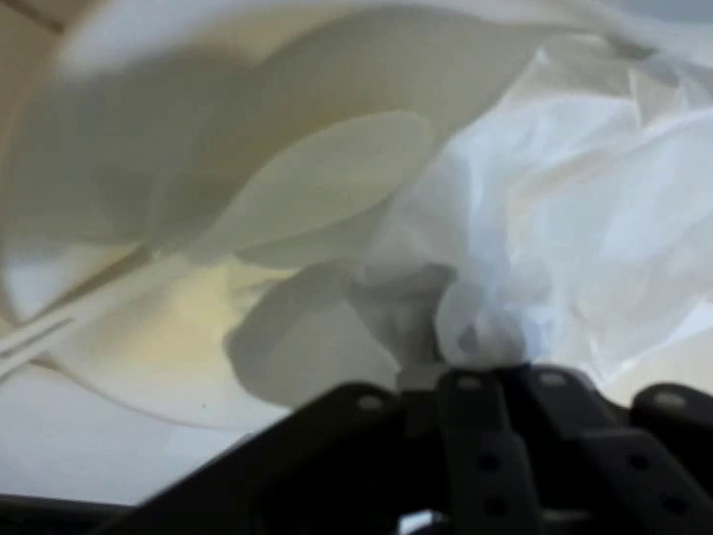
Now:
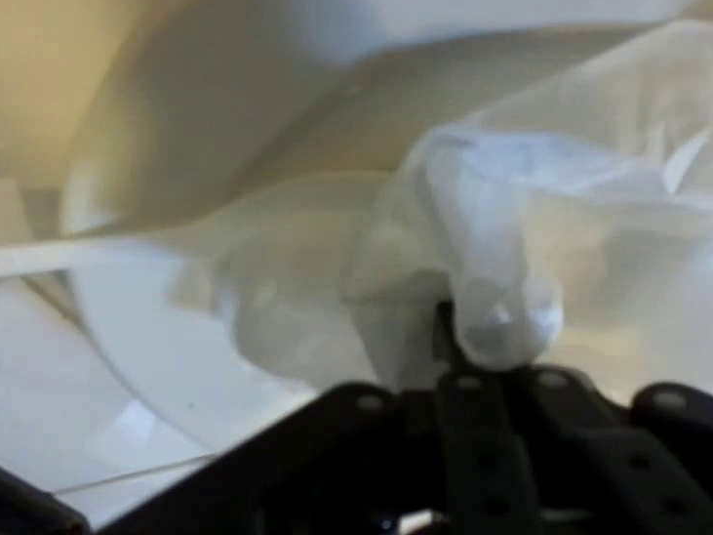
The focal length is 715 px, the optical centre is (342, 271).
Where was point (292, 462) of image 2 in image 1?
on the gripper
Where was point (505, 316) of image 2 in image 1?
moved
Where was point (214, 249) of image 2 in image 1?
[155, 284]
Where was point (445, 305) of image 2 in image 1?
moved
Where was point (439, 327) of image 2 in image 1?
moved
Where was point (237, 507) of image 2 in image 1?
on the gripper
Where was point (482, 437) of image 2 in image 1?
on the gripper
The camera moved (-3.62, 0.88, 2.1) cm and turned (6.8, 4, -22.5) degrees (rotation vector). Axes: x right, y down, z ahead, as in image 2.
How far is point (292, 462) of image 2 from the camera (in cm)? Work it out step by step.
Match in image 1: it moves with the camera, so can't triangulate
Estimated depth ≈ 10.3 cm
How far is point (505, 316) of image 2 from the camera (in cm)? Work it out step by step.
Match in image 1: it moved, so can't triangulate
Estimated depth ≈ 14.2 cm
